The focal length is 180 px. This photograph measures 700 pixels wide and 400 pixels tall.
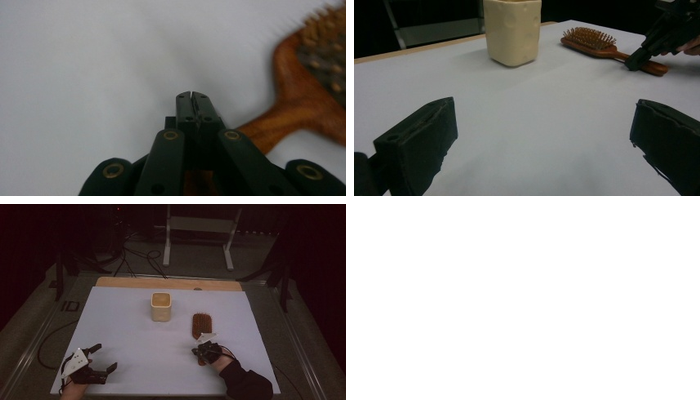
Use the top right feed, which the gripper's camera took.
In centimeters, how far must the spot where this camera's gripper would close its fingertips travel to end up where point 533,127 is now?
9.9

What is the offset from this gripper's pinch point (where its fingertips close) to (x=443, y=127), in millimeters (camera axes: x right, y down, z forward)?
(-47, 6, -35)

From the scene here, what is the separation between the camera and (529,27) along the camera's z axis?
1.011 feet

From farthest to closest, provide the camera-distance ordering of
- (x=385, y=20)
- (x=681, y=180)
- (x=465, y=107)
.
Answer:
1. (x=385, y=20)
2. (x=465, y=107)
3. (x=681, y=180)

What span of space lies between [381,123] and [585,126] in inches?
9.45

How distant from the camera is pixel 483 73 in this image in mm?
315

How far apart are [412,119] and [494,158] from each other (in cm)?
11.7

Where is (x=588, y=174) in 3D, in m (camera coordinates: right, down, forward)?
(0.056, 0.069, 0.161)

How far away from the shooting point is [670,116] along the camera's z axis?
0.070m

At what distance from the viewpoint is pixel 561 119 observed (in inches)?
8.70

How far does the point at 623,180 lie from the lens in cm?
15.7

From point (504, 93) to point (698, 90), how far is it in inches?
12.47

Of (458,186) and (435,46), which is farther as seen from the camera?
(435,46)

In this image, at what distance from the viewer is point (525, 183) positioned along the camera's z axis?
152 mm

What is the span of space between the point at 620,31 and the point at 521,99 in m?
0.506

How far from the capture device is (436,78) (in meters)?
0.297

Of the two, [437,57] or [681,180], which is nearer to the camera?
[681,180]

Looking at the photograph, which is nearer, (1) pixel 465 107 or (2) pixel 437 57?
(1) pixel 465 107

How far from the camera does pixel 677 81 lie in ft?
1.029

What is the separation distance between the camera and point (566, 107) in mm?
242

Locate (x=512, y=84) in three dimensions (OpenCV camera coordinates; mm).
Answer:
(-23, -22, 286)

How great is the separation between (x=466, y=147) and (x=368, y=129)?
11.8cm

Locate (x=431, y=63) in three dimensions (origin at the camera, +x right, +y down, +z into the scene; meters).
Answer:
(-0.185, -0.066, 0.343)

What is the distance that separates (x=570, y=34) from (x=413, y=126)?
43.3 cm

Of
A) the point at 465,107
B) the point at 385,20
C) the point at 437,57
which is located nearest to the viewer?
the point at 465,107

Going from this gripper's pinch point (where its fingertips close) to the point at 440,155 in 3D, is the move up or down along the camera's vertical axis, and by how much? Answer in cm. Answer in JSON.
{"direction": "down", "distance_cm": 1.7}

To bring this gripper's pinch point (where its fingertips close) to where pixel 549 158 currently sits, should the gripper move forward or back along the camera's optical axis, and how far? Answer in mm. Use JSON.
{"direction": "forward", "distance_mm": 60}
